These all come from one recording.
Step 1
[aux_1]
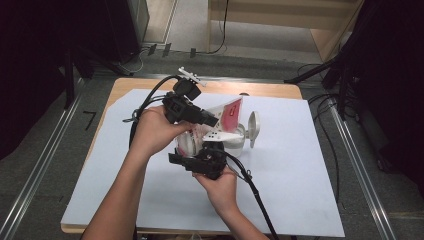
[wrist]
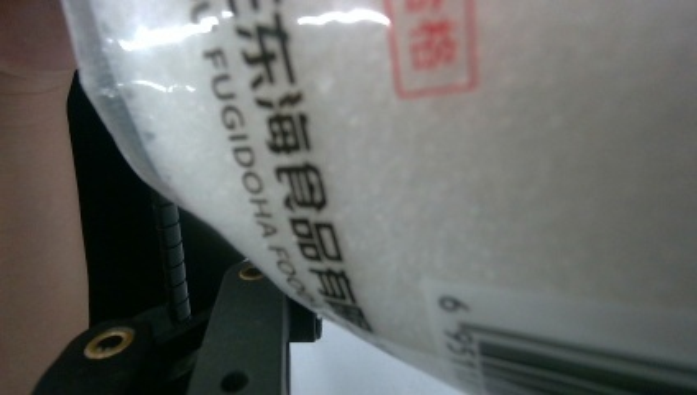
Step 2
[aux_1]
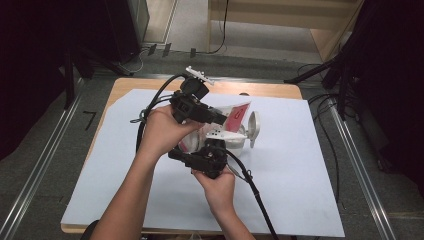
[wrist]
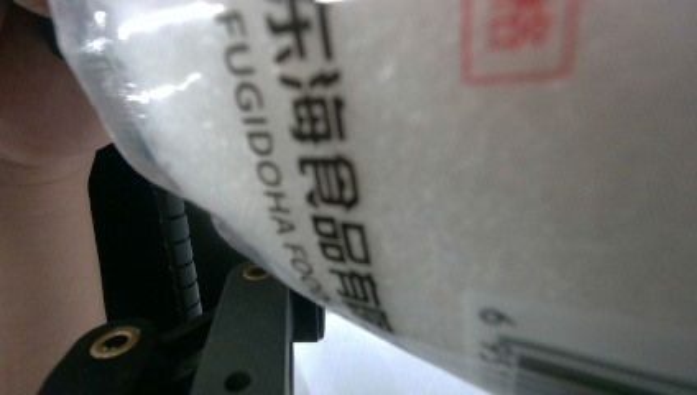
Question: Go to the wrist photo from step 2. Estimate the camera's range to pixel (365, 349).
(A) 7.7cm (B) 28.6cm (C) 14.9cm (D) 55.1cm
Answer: B

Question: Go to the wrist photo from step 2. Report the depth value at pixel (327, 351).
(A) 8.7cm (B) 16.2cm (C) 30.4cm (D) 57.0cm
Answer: C

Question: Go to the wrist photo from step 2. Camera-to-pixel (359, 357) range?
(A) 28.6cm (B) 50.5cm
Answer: A

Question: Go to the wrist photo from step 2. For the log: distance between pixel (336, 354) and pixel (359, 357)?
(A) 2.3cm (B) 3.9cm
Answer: A

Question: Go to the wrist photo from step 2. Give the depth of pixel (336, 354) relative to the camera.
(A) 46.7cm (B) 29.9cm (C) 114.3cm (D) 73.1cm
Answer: B

